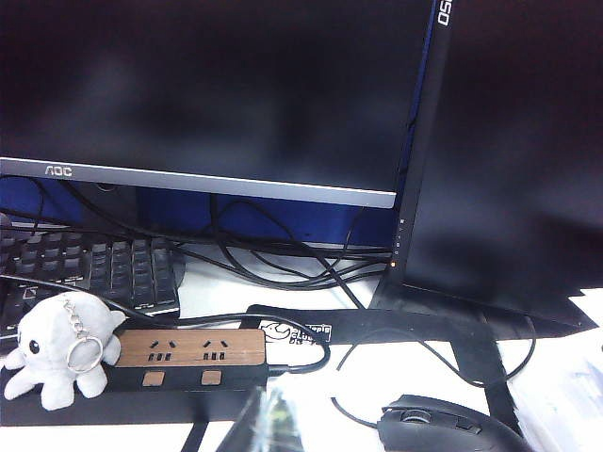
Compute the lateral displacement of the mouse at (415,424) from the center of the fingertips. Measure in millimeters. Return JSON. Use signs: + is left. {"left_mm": -84}
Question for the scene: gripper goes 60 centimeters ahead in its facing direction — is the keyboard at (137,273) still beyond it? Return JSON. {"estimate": false}
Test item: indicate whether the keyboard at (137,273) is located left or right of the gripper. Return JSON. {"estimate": "left"}
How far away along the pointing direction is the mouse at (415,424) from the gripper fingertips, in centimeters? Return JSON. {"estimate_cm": 12.8}
